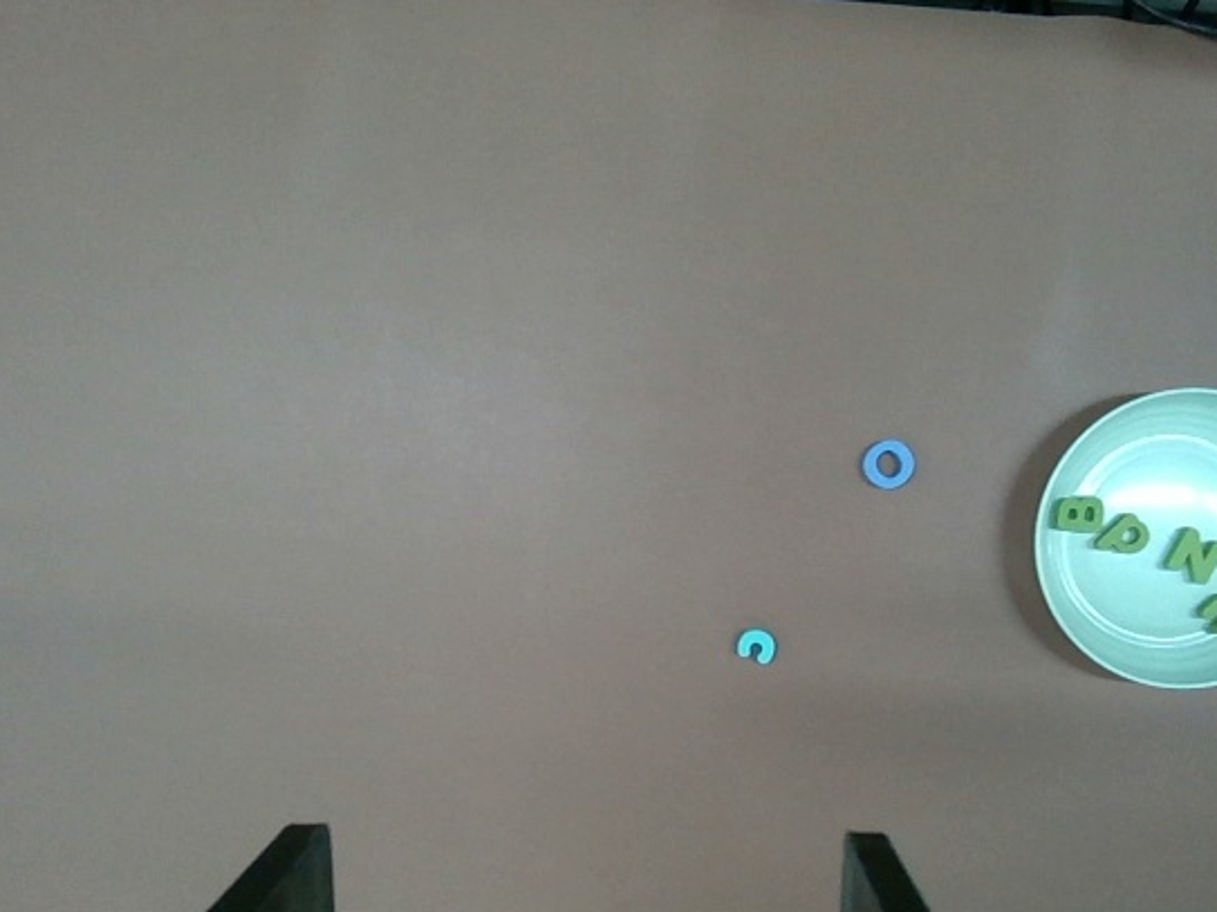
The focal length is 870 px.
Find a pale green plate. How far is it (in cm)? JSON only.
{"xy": [1211, 462], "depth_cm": 58.4}
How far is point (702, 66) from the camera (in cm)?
58.6
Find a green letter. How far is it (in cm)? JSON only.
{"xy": [1191, 556], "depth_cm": 58.5}
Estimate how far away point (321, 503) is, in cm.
61.9
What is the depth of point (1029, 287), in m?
0.59
